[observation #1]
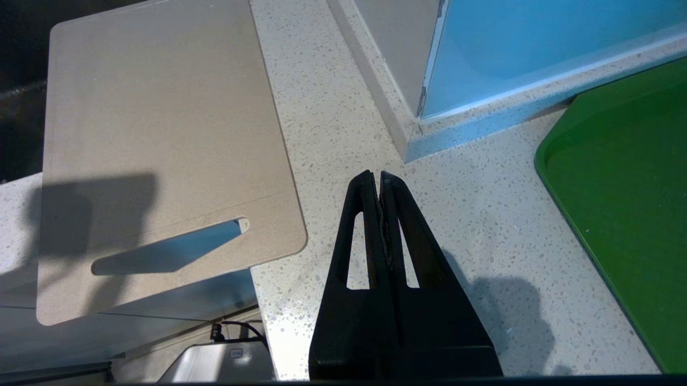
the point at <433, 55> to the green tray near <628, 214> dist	23 centimeters.
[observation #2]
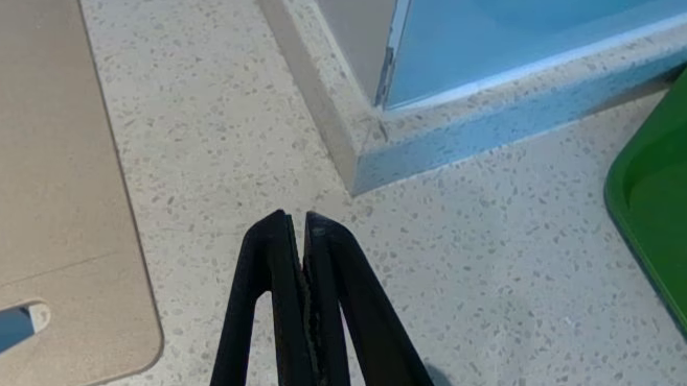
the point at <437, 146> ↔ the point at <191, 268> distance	13 centimeters.
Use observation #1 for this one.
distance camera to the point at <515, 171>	32 centimeters.
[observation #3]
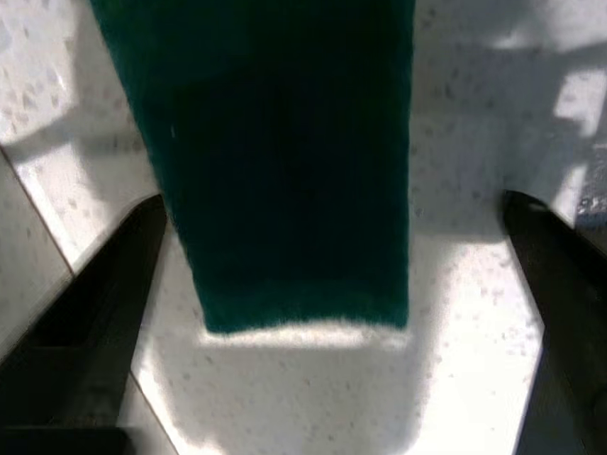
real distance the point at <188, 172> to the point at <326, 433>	15 centimeters.
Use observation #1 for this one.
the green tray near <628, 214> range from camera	30 centimeters.
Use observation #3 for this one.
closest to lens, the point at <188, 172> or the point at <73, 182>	The point at <188, 172>.
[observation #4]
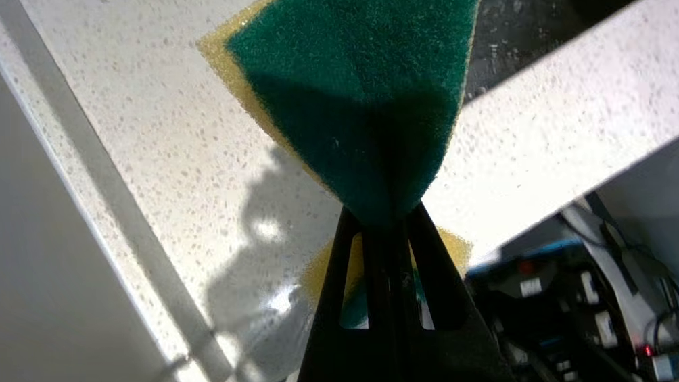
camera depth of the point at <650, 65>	32 centimeters.
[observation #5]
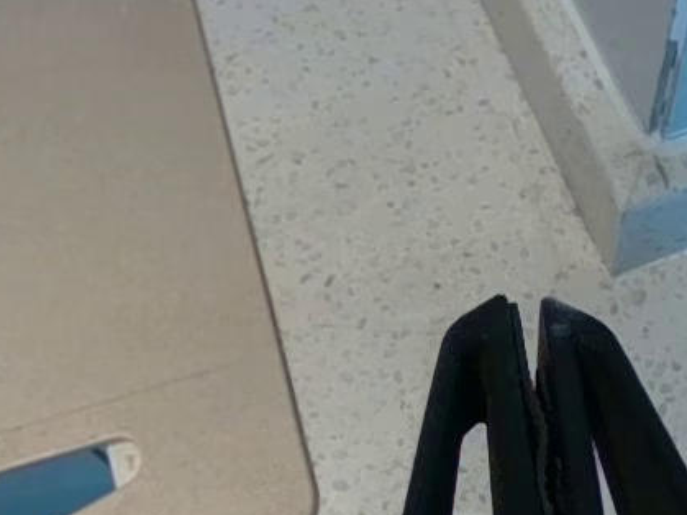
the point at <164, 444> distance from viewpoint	32 centimeters.
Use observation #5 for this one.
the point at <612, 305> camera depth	33 centimeters.
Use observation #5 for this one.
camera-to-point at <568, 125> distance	33 centimeters.
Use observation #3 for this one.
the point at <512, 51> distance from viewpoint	10 centimeters.
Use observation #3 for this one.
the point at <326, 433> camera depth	20 centimeters.
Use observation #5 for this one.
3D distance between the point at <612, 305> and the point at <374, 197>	9 centimeters.
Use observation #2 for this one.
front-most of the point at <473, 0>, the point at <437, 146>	The point at <473, 0>.
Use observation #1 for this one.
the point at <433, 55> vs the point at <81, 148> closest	The point at <433, 55>.
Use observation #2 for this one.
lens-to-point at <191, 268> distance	32 centimeters.
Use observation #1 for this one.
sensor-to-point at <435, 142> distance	32 centimeters.
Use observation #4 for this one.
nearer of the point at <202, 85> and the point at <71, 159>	The point at <71, 159>.
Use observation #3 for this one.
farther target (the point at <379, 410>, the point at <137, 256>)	The point at <379, 410>.
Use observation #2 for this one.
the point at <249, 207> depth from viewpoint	34 centimeters.
